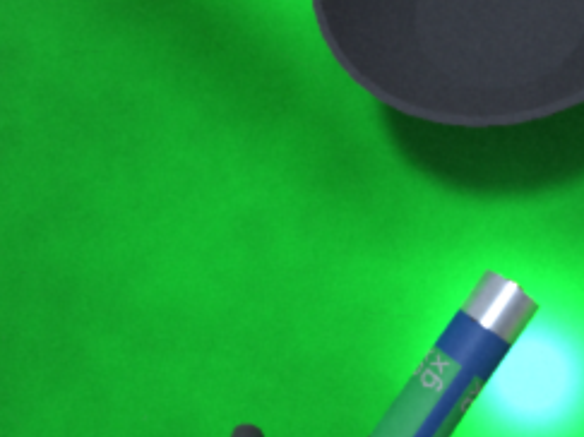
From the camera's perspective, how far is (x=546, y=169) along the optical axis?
19.1 cm

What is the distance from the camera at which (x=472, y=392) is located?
167mm

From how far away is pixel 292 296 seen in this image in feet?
0.716

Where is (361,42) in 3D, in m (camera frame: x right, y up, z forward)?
(0.026, 0.061, 0.207)

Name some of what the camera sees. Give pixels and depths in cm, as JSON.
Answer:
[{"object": "battery", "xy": [448, 380], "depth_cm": 16.7}]

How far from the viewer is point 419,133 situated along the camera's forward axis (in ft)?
0.701

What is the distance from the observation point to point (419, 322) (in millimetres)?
196

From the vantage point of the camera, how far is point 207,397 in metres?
0.222

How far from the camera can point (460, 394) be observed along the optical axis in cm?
16.7

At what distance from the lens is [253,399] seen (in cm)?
21.4
